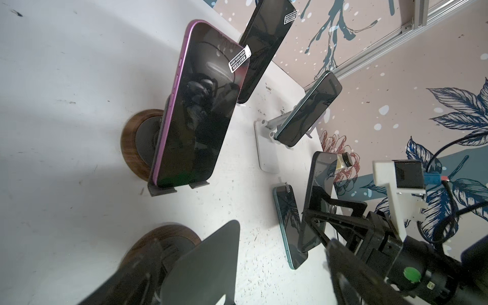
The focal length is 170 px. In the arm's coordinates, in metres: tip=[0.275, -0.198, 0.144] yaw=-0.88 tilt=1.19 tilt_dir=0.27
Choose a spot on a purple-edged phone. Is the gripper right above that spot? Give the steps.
Purple-edged phone: pixel (207, 85)
Going straight down, the gripper lands at: (209, 248)
Offset right in the image ~ -0.025 m
Offset up in the image ~ 0.121 m
Image right, in the arm's axes = (cos(yaw), sin(yaw)) = (cos(-0.88), sin(-0.88)) = (0.637, -0.771)
Image up, in the arm's axes = (-sin(yaw), cos(yaw)) = (0.771, 0.637)
Move = offset right * image right + offset up * image up = -0.025 * (0.637, -0.771) + 0.121 * (0.771, 0.637) = (0.077, 0.096) m
Target = tip + move = (0.275, -0.198) + (0.077, 0.096) = (0.352, -0.102) m
Length of the move = sqrt(0.077**2 + 0.096**2) = 0.123 m
Lined up (within 0.02 m)? 0.123 >= 0.02, so no
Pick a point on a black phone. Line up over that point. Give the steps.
Black phone: pixel (283, 195)
Going straight down, the gripper lands at: (209, 248)
Offset right in the image ~ 0.246 m
Offset up in the image ~ 0.106 m
Image right, in the arm's axes = (cos(yaw), sin(yaw)) = (cos(-0.88), sin(-0.88)) = (0.637, -0.771)
Image up, in the arm's axes = (-sin(yaw), cos(yaw)) = (0.771, 0.637)
Move = offset right * image right + offset up * image up = 0.246 * (0.637, -0.771) + 0.106 * (0.771, 0.637) = (0.238, -0.122) m
Target = tip + move = (0.275, -0.198) + (0.238, -0.122) = (0.513, -0.320) m
Length of the move = sqrt(0.238**2 + (-0.122)**2) = 0.267 m
Lined up before the move (within 0.02 m)? 0.267 >= 0.02, so no
